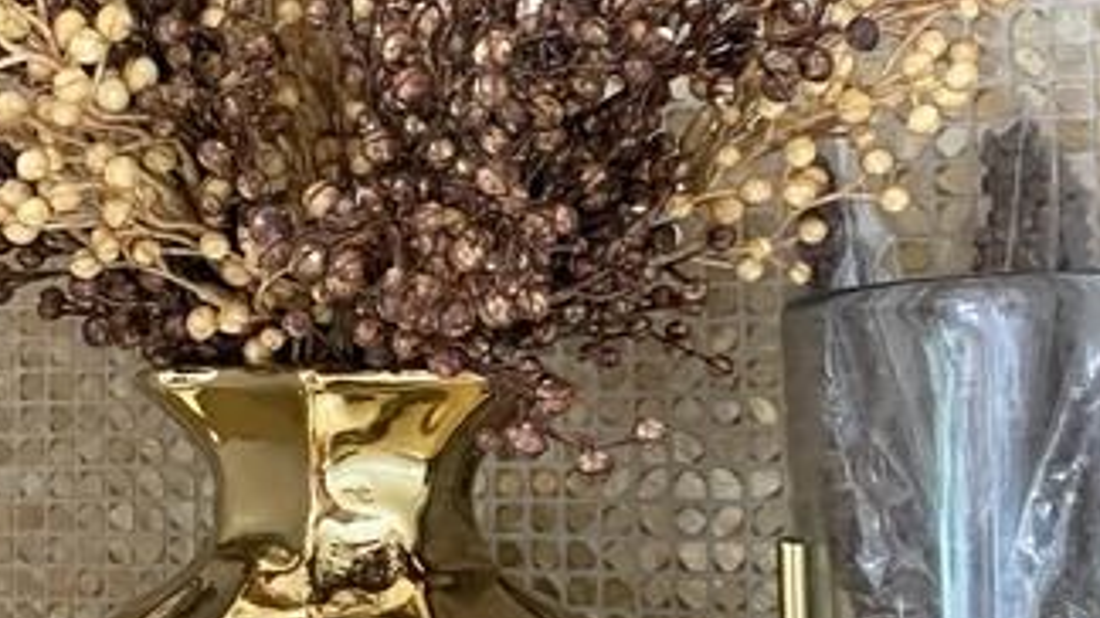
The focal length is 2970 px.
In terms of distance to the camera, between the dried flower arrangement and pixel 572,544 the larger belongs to pixel 572,544.
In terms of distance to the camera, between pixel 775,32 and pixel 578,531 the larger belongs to pixel 578,531.
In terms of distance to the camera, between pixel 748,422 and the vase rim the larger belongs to pixel 748,422.
